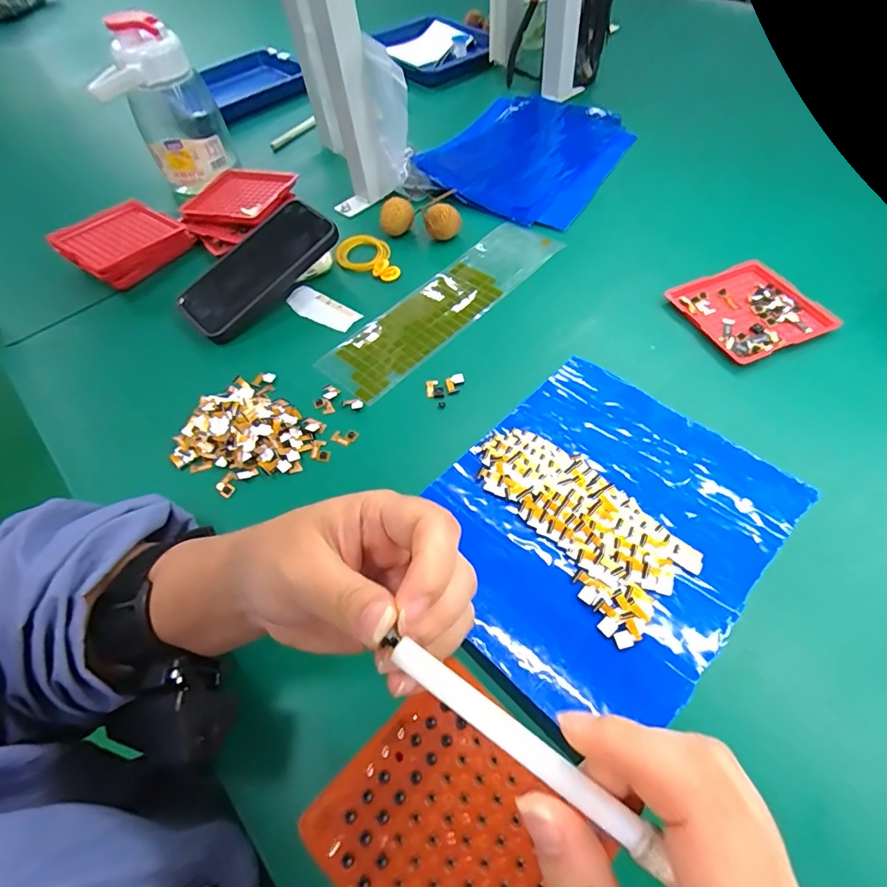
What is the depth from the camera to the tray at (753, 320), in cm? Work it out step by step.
Edges: (665, 292), (841, 324)
True size across the view ≈ 15.5 cm
Size in pixels = √((841 - 665)² + (324 - 292)²) = 179 px
Focal length ≈ 480 px
Depth = focal length · true size / size in pixels = 480 · 15.5 / 179 = 41.6 cm
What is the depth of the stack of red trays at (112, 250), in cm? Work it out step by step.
Edges: (46, 236), (196, 240)
True size across the view ≈ 15.9 cm
Size in pixels = √((196 - 46)² + (240 - 236)²) = 150 px
Depth = focal length · true size / size in pixels = 480 · 15.9 / 150 = 50.9 cm
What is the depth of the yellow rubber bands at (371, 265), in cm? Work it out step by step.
Edges: (335, 250), (401, 272)
True size across the view ≈ 7.1 cm
Size in pixels = √((401 - 335)² + (272 - 250)²) = 70 px
Depth = focal length · true size / size in pixels = 480 · 7.1 / 70 = 48.7 cm
